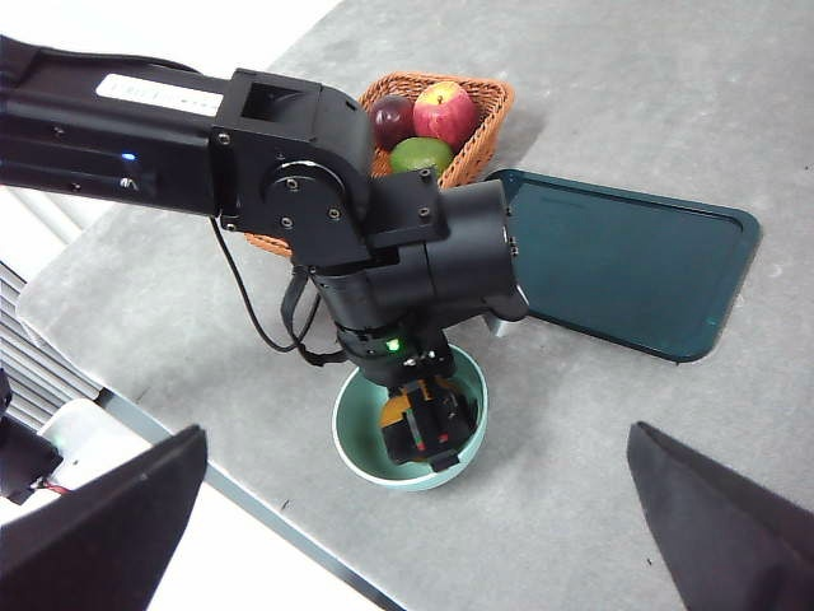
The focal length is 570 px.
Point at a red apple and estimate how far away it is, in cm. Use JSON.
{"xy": [445, 111], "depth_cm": 60.5}
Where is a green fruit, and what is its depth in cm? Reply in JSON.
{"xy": [413, 153], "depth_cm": 59.7}
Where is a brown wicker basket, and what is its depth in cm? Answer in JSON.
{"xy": [492, 96], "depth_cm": 62.7}
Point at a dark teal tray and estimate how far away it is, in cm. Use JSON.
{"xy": [637, 270], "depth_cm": 50.0}
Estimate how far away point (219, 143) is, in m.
0.25
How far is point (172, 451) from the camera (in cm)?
10.9
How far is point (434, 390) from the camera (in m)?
0.39
